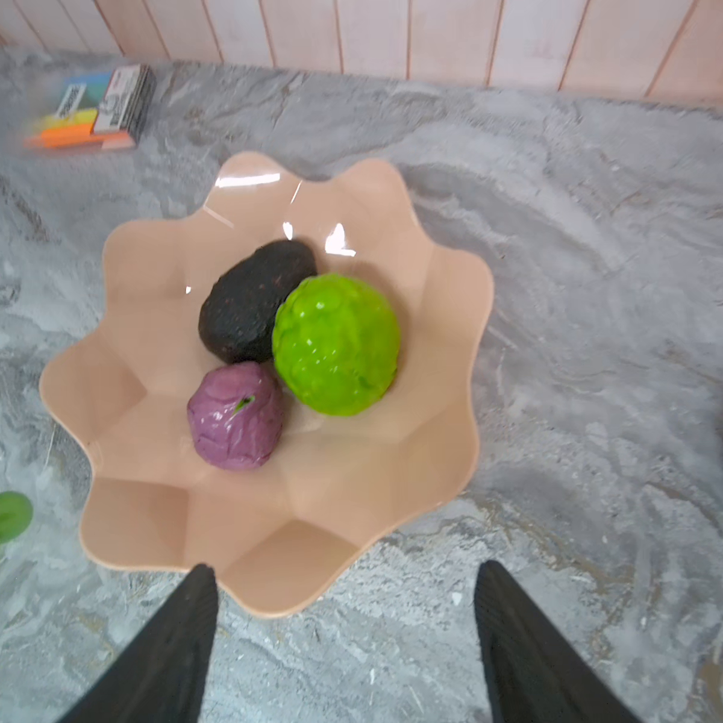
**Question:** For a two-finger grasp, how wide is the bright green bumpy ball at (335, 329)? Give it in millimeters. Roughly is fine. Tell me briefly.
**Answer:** Close to 69 millimeters.

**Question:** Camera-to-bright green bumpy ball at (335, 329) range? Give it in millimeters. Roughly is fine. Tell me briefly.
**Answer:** I'd say 205 millimeters.

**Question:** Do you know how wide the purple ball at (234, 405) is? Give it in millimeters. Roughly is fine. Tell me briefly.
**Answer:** Looks like 50 millimeters.

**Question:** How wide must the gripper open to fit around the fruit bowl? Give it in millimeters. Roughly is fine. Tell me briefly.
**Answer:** I'd say 235 millimeters.

